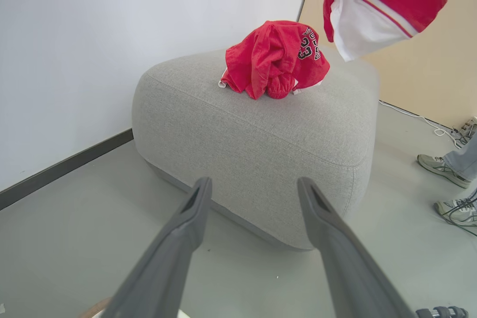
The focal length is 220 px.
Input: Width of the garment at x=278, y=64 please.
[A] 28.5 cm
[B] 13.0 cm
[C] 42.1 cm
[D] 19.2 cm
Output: B
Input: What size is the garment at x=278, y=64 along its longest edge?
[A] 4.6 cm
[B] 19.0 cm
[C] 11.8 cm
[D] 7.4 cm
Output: B
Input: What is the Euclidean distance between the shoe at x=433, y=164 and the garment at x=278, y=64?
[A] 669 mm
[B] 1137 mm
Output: B
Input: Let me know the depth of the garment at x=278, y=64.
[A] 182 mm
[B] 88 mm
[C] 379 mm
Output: C
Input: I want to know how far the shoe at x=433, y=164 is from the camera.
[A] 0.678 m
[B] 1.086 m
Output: B
